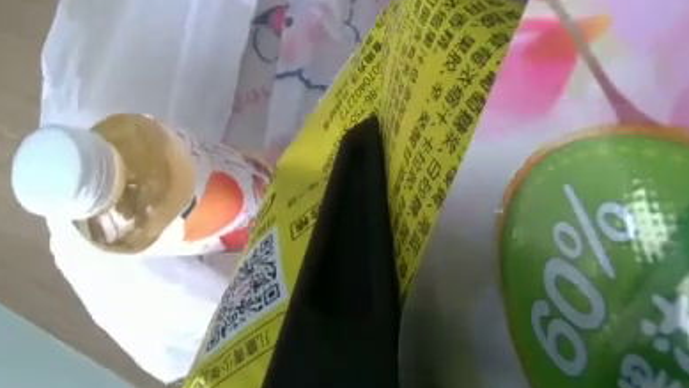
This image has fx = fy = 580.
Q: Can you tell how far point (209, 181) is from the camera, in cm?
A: The camera is 28.8 cm from point (209, 181).
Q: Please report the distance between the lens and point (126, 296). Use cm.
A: 30.3 cm, roughly.
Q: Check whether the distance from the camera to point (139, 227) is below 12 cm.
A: no
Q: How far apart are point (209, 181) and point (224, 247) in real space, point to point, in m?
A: Roughly 0.061 m in a straight line.
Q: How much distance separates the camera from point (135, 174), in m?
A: Its depth is about 0.255 m.
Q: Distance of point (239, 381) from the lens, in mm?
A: Roughly 103 mm.
